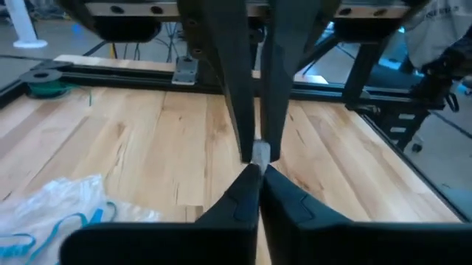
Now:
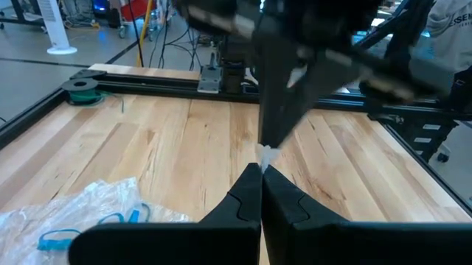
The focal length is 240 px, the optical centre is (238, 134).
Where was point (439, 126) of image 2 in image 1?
[413, 116]
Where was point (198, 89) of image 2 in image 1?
[173, 81]
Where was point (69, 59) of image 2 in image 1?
[38, 53]
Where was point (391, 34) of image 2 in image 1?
hidden
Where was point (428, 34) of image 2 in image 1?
[403, 30]
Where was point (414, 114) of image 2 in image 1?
[389, 104]
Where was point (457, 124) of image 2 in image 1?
[429, 114]
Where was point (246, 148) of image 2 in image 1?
[223, 140]
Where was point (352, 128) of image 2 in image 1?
[329, 118]
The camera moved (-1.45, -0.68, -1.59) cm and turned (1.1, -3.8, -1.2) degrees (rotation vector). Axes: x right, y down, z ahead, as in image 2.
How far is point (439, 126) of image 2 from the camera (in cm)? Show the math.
Match in image 1: (413, 116)
Lens distortion: small
Without the rotation = (413, 116) rotated by (-1.1, 3.8, 1.2) degrees = (439, 124)
Shift in y = 124 − 126 = -2 px, too small to triangulate
Depth ≈ 62.5 cm
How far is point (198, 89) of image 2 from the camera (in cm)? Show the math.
Match in image 1: (173, 81)
Lens distortion: small
Without the rotation = (173, 81) rotated by (-1.1, 3.8, 1.2) degrees = (191, 85)
Shift in x = 191 − 198 = -7 px, too small to triangulate
Depth ≈ 57.3 cm
